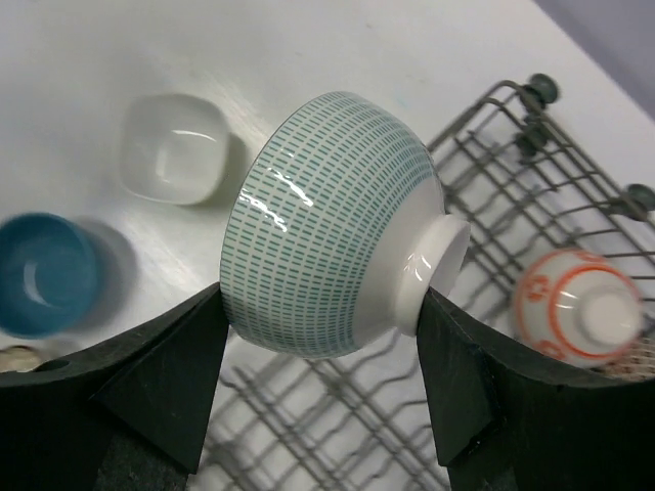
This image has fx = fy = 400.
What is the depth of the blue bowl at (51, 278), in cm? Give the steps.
Actual size ~ 11.2 cm
Opposite edges: (50, 215), (50, 335)
Apparent size = 335 - 215 = 120 px
Depth = focal length * actual size / apparent size = 400 * 11.2 / 120 = 37.3 cm
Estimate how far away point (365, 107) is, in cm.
14.1
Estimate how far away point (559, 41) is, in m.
0.415
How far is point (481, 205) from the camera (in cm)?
40.1
